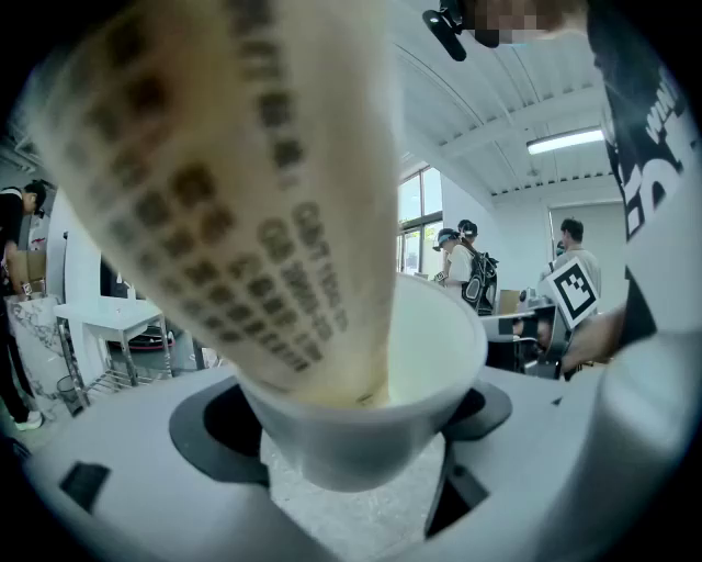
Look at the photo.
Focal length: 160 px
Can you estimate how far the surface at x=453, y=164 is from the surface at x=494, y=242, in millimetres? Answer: about 1868 millimetres
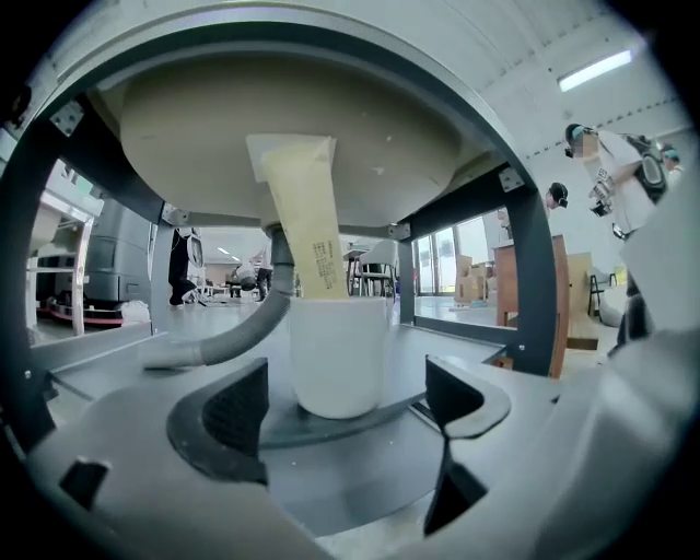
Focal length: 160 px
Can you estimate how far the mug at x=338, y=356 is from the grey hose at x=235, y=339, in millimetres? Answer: about 138 millimetres
